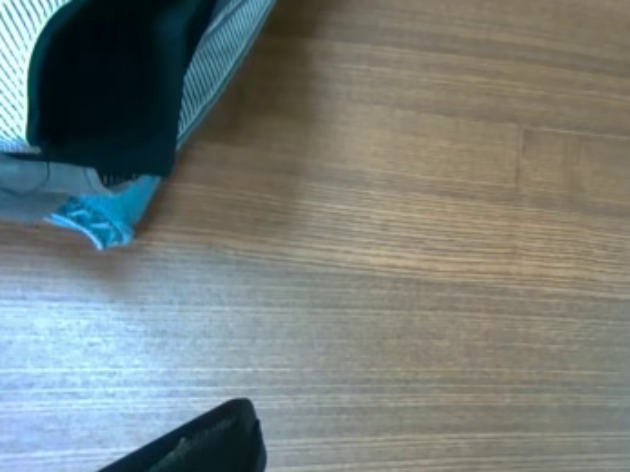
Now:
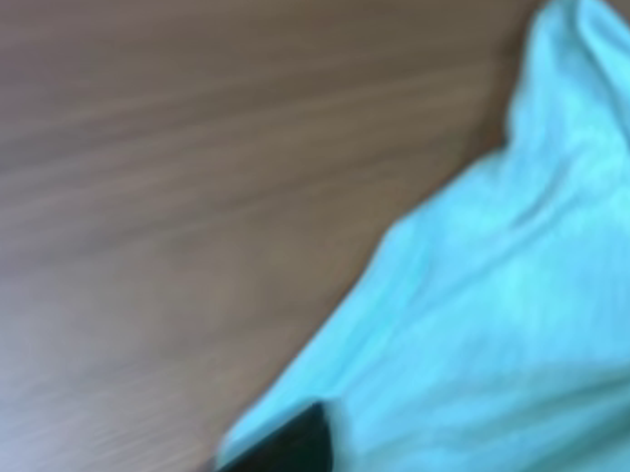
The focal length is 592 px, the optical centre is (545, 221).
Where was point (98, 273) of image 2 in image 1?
[476, 135]
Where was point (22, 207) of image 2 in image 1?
[450, 78]
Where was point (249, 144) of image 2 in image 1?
[585, 94]
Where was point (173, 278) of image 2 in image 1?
[515, 157]
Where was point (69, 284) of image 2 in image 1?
[459, 134]
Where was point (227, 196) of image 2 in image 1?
[562, 121]
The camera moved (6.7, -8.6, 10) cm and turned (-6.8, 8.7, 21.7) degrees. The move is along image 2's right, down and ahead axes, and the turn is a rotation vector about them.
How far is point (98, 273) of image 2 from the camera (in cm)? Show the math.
Same point in image 1: (476, 135)
Lens distortion: small
Without the rotation = (476, 135) rotated by (6.8, -8.7, -21.7) degrees = (339, 110)
Shift in x = 339 − 98 = 241 px
Pixels from centre = 339 − 545 = -206 px
Depth = (focal length × move right − pixels from centre × move ahead) ÷ shift = (592 × 6.7 − (-206) × 10) ÷ 241 = (3966.4 − (-2060)) ÷ 241 = 6026.4 ÷ 241 = 25.0 cm
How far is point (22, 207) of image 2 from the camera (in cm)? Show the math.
Same point in image 1: (450, 78)
Lens distortion: too large to triangulate
Depth ≈ 24.0 cm
